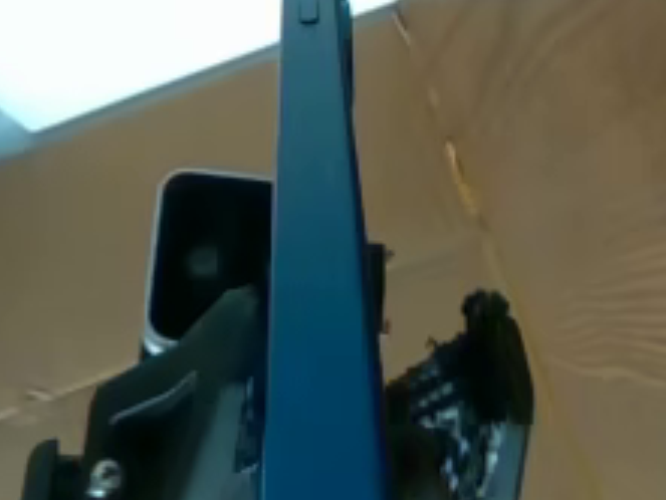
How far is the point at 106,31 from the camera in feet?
2.375

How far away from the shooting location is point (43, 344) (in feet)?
2.872

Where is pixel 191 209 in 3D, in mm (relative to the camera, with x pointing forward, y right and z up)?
(233, -34, 10)

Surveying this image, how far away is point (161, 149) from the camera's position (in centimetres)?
88.1

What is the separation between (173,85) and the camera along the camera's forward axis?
2.903 feet

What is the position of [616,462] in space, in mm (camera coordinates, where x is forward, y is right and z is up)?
(743, 210, -157)

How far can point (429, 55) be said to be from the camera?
2.725ft

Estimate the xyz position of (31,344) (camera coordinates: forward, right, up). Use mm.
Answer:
(876, -271, -84)

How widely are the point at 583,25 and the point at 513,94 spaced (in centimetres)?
15.7

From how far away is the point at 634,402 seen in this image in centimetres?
64.6

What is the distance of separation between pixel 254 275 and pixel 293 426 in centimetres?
14.7

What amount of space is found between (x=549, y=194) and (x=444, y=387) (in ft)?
1.737

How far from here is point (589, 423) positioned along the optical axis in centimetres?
77.9

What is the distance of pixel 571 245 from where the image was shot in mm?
647

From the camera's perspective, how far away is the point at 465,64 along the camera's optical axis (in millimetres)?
732
